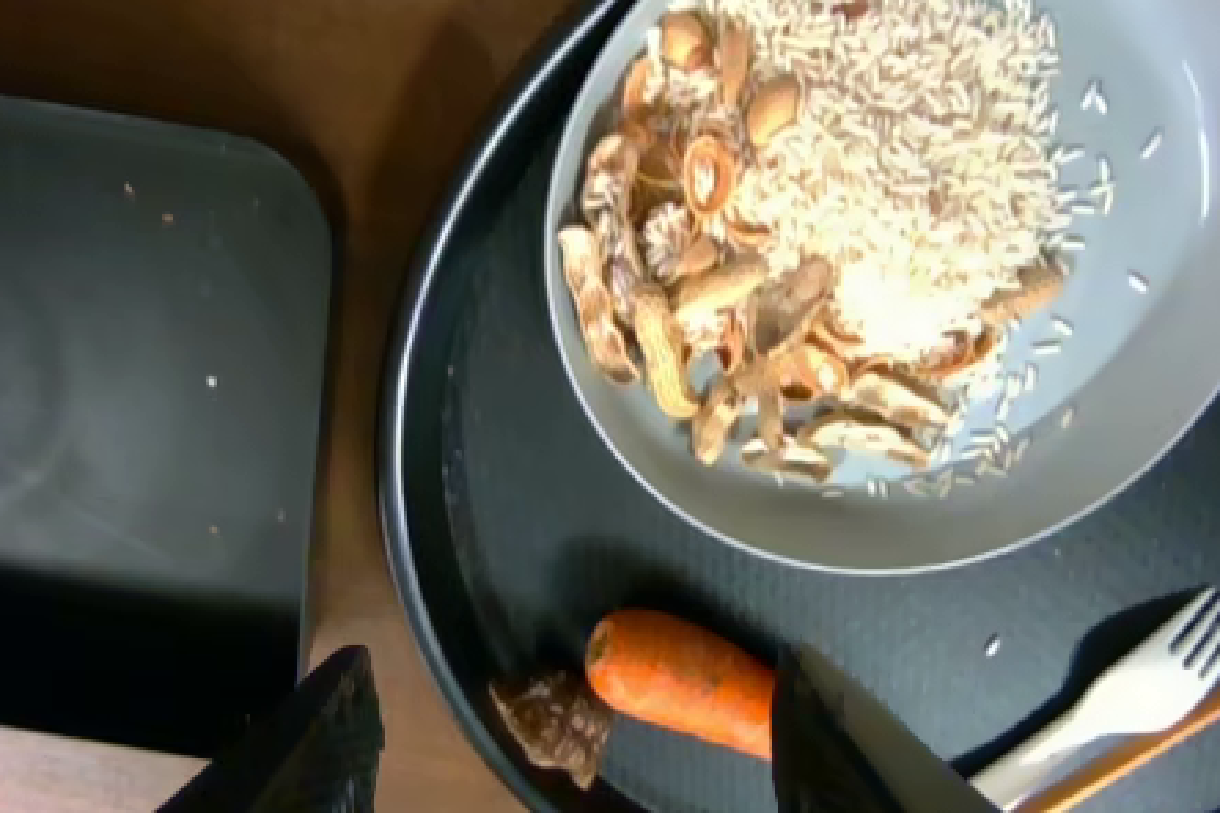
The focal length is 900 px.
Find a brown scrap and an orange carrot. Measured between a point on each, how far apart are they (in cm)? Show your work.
Brown scrap: pixel (553, 726), depth ~ 28.3 cm
Orange carrot: pixel (677, 677), depth ~ 27.4 cm
Gap across the image ~ 4.3 cm
Depth gap = 28.3 - 27.4 = 0.9 cm
Total distance = sqrt(gap across the image**2 + depth gap**2) = sqrt(4.3**2 + 0.9**2) = 4.4 cm
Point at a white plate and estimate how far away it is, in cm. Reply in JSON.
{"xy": [1133, 237], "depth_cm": 23.9}
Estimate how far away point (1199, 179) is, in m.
0.231
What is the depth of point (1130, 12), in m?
0.217
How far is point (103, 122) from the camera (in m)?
0.244
